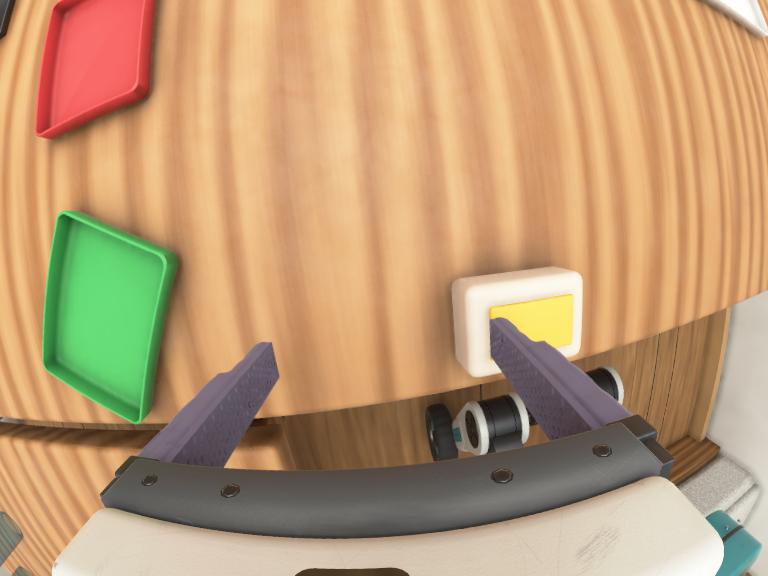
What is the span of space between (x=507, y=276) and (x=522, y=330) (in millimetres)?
43

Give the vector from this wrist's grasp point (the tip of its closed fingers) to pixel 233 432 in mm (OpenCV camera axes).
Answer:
(-64, 26, -68)

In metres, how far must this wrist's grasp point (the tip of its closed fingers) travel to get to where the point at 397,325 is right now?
0.075

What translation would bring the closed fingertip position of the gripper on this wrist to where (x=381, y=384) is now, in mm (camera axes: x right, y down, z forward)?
(-1, 43, 81)

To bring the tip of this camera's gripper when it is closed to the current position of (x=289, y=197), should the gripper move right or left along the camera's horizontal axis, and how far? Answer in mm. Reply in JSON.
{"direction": "left", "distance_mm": 69}

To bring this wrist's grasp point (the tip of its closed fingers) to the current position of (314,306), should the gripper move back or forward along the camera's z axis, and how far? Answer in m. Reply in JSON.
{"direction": "forward", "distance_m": 0.064}

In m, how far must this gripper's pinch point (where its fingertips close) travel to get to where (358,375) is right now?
0.087

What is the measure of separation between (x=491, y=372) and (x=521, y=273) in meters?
0.079

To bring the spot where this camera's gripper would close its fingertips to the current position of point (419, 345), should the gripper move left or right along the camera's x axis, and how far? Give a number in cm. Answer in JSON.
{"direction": "right", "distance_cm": 3.0}

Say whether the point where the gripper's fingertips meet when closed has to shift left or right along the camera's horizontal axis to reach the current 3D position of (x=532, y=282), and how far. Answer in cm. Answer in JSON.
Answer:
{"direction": "right", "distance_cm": 10.7}

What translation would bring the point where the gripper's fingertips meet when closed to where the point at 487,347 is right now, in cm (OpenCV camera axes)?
(7.4, 0.5, 3.6)

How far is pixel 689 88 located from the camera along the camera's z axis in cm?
26.6

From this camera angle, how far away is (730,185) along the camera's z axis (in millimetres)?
294

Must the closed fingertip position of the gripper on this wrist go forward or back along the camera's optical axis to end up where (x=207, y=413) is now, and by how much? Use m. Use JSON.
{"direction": "back", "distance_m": 0.084}

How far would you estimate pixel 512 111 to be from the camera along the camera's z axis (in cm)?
25.7

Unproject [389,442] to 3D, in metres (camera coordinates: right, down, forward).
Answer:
(0.018, 0.511, 1.100)

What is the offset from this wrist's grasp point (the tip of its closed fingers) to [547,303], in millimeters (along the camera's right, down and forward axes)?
(118, -26, 31)

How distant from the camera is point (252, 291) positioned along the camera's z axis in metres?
0.262

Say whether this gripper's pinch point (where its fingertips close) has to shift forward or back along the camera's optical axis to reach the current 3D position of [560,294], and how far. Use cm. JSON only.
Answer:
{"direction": "forward", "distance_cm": 3.5}

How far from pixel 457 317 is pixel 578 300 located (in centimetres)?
9.6
